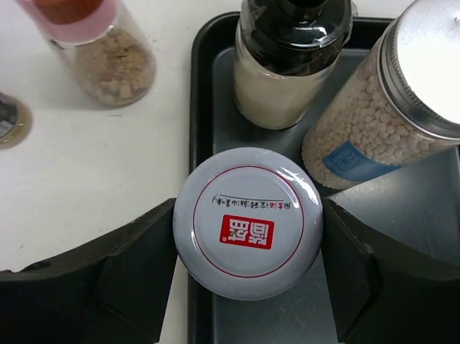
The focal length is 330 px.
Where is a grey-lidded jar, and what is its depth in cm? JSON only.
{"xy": [444, 76], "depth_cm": 11.7}
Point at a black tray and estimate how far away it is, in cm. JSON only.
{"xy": [431, 199], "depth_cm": 26.6}
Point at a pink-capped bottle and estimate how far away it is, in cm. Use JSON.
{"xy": [72, 3], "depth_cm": 15.9}
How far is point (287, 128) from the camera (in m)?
0.265
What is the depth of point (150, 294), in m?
0.110
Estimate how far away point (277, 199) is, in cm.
13.2
